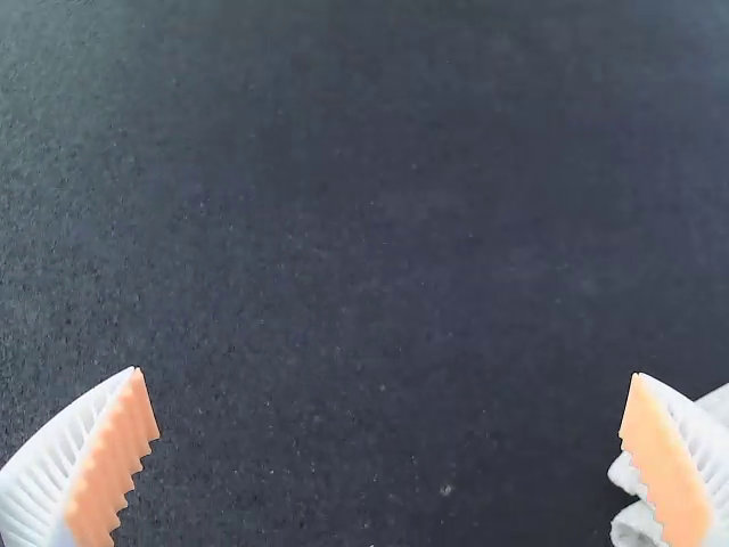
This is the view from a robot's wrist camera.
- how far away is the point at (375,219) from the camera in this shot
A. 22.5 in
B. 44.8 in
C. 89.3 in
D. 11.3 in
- D
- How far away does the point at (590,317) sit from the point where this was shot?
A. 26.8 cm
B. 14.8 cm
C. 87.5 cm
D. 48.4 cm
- A
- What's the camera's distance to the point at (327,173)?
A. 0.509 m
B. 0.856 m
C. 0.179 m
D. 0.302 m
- D
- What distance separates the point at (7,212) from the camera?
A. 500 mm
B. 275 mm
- B
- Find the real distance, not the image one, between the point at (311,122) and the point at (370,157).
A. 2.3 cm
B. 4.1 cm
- B
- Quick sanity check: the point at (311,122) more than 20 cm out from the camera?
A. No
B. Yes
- B
